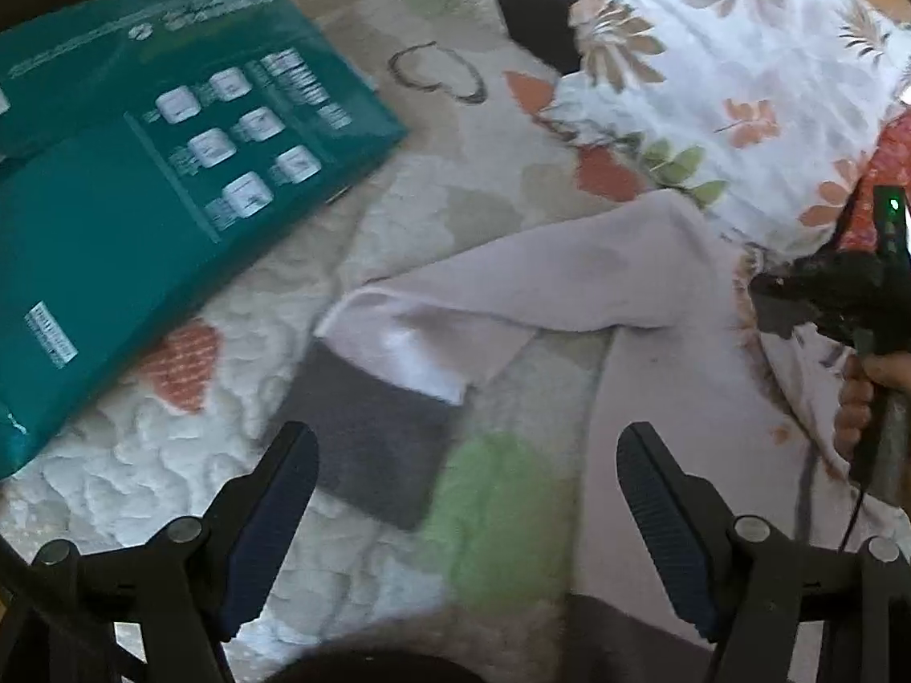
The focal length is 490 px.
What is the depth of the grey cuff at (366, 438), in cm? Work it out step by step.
True size ≈ 8.2 cm
Edges: (283, 399), (439, 474)
Size in the image = sqrt((439 - 283)^2 + (474 - 399)^2) = 173 px
Depth = focal length * true size / size in the image = 490 * 8.2 / 173 = 23.2 cm
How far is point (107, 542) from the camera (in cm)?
14.9
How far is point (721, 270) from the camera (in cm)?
46.6
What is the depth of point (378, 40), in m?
0.446
